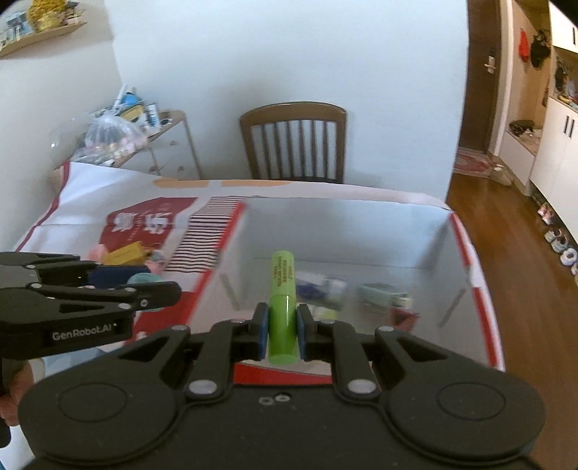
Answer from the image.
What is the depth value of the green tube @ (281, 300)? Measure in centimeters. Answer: approx. 14.0 cm
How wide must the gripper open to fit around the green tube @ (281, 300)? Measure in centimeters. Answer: approx. 1.4 cm
